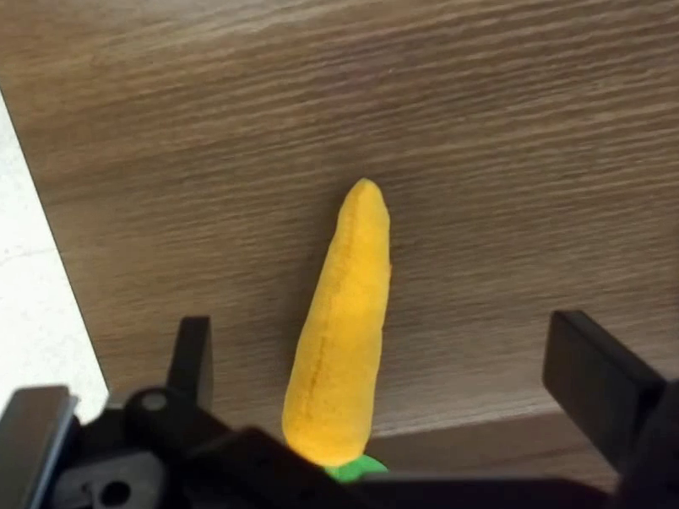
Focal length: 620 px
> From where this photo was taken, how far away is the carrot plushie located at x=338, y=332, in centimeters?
About 20.2 cm.
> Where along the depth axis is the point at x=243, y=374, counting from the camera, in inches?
Its depth is about 10.7 in.
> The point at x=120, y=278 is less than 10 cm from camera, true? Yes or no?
no
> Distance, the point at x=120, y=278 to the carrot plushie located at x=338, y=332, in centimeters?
Roughly 11.0 cm.
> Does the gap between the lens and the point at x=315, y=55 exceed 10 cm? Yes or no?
yes
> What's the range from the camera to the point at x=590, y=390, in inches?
Somewhere near 5.6 in.
